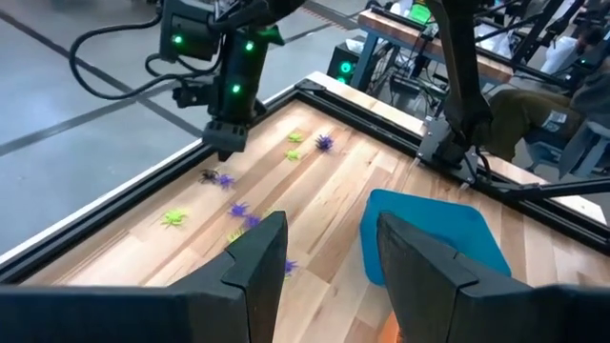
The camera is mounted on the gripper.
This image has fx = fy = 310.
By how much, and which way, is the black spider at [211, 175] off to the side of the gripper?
left 16.5 cm

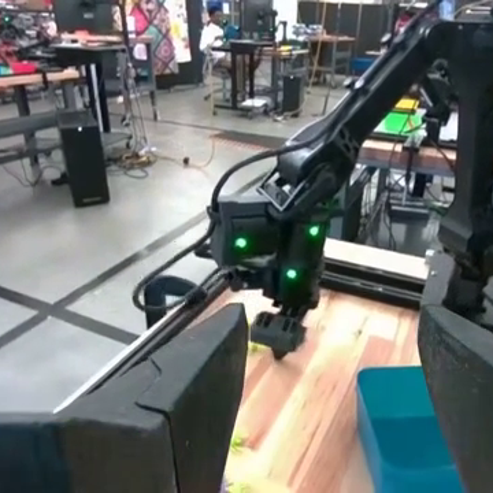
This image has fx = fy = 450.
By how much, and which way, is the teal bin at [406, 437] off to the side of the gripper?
right 10.7 cm

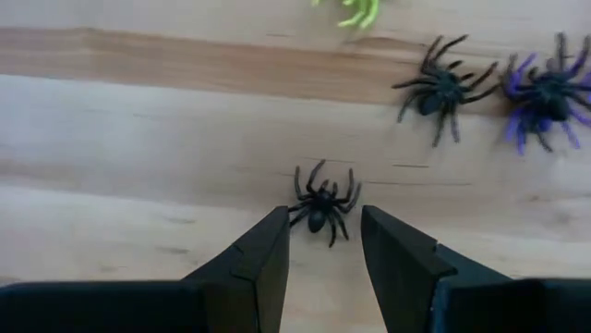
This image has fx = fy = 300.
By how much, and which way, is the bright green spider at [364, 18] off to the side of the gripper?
right 1.0 cm

